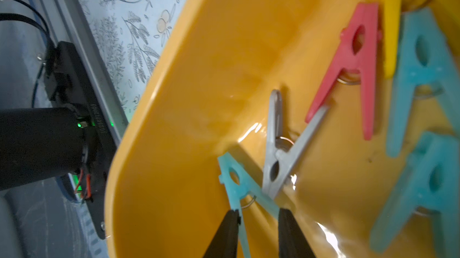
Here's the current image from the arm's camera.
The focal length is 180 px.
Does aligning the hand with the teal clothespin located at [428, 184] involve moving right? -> Yes.
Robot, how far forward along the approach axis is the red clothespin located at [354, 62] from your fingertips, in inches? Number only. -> 0.9
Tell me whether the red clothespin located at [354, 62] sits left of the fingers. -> No.
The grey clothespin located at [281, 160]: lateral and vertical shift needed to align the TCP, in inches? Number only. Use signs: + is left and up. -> (-0.5, 0.9)
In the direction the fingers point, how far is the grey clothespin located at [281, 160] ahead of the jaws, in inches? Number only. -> 0.7
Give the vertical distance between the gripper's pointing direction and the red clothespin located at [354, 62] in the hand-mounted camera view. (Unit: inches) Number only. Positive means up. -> 2.8
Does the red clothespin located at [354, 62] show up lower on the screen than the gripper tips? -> No.
